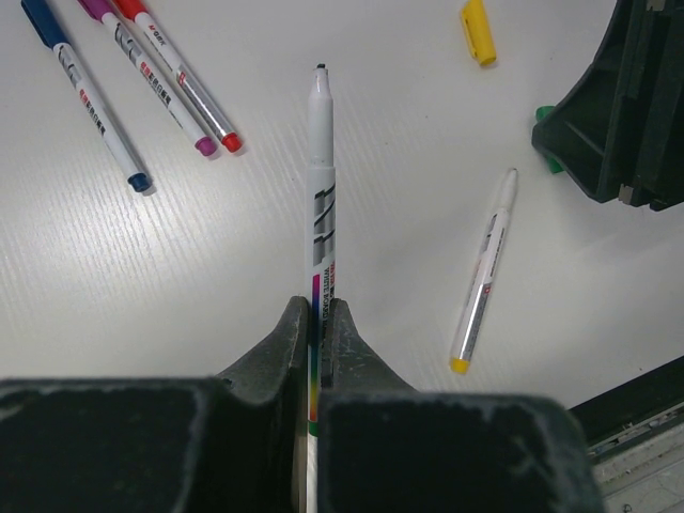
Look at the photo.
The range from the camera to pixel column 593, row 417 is 10 inches.
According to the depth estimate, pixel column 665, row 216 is 11 inches from the camera.
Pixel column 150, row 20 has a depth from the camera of 10 inches.
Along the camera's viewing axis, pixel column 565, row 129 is 9 inches out.
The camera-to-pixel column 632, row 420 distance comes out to 10 inches.
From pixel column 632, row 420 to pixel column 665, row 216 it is 5 inches.
